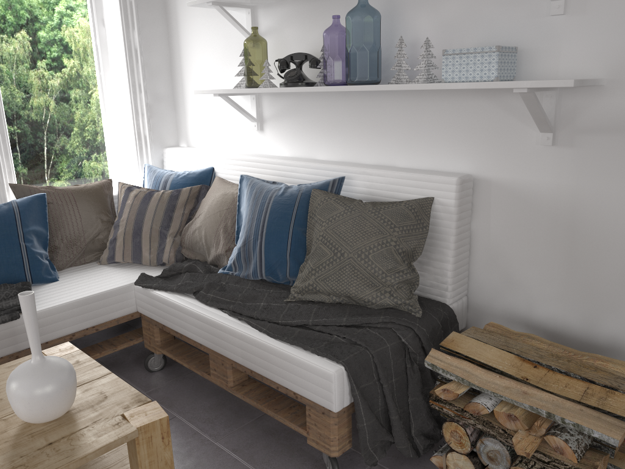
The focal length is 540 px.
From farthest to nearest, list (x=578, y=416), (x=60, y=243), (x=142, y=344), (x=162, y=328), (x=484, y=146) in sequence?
(x=142, y=344), (x=60, y=243), (x=162, y=328), (x=484, y=146), (x=578, y=416)

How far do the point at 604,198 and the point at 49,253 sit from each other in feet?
7.74

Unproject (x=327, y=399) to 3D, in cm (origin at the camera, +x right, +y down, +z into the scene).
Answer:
(5, 50, 165)

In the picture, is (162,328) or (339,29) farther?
(339,29)

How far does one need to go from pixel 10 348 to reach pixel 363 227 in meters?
1.43

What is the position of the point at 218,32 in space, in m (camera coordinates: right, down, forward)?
(-0.51, -1.08, 2.90)

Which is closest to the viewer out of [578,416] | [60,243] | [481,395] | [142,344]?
[578,416]

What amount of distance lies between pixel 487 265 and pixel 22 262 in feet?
6.49

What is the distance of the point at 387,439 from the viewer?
175 centimetres

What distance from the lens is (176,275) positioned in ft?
7.88

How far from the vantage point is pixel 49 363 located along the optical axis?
1.31 metres

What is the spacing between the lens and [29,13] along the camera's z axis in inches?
115

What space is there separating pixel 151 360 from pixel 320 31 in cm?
167

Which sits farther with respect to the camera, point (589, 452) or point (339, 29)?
point (339, 29)

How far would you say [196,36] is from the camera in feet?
9.96

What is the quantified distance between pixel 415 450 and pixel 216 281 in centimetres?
103

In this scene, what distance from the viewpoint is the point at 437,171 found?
2091 mm

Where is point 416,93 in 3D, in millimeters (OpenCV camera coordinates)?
(412, -557, 2143)

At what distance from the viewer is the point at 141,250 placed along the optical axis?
2.63m

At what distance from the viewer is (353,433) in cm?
202

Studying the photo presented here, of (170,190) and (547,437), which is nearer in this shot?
(547,437)

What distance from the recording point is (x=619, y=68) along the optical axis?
64.6 inches

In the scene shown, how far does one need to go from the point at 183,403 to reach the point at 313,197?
101 cm
